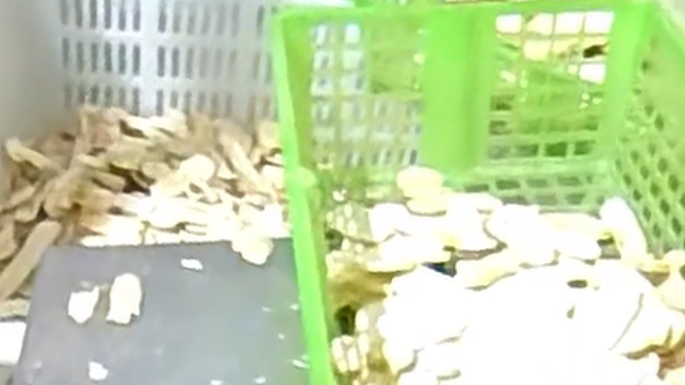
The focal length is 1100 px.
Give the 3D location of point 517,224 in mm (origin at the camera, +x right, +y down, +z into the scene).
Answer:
(92, 17, 583)

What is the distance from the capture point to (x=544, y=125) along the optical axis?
635mm

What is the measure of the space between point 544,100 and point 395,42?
0.10 m

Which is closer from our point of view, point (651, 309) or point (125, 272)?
point (651, 309)

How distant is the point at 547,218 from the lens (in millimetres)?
595

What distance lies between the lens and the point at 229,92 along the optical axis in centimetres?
92.9

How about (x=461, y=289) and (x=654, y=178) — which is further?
(x=654, y=178)

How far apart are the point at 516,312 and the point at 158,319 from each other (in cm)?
17.6

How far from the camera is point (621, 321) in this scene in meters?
0.46

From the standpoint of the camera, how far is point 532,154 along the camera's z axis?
25.43 inches

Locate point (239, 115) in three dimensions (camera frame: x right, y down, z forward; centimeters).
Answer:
(-8.8, -6.5, 93.7)

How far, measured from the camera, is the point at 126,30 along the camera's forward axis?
2.852 feet

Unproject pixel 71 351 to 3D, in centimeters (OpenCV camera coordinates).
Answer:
(-13.0, 7.6, 51.7)

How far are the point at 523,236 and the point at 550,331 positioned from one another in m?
0.11

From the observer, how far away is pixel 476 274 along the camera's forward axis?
521mm

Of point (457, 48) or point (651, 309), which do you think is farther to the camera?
point (457, 48)

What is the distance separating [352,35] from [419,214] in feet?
0.34

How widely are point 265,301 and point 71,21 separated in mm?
407

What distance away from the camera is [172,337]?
20.68 inches

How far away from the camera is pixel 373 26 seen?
0.60 metres

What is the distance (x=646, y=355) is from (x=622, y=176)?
18.9 centimetres
